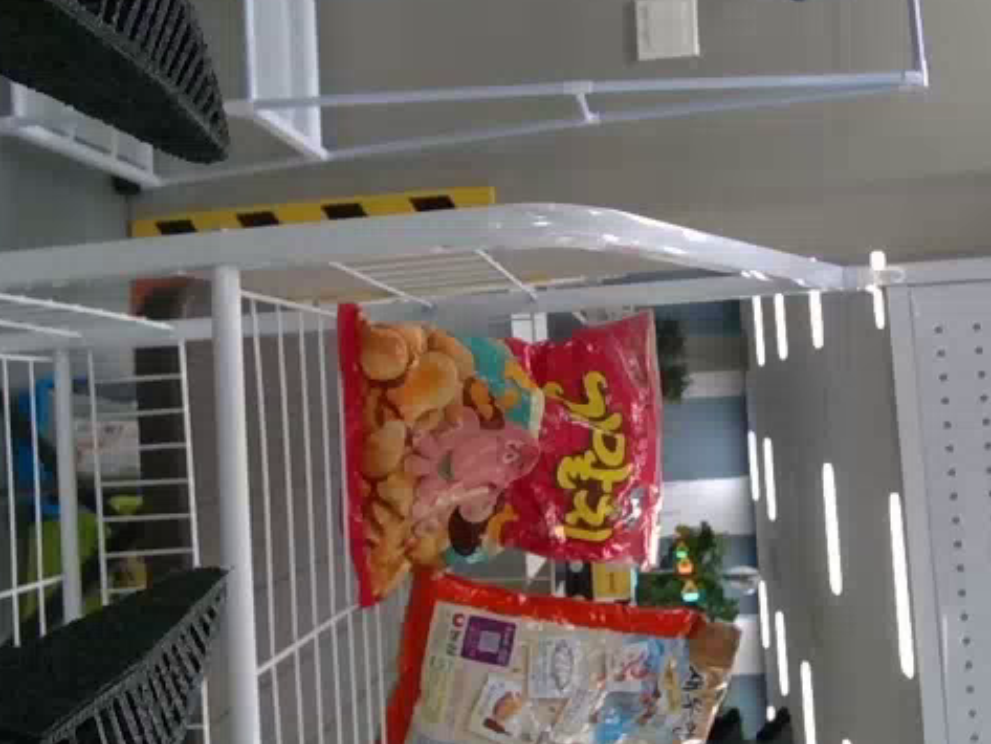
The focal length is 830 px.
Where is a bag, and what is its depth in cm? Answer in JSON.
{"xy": [539, 705], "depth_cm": 49.0}
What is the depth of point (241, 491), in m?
0.35
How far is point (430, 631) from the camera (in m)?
0.48
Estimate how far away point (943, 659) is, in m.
0.54
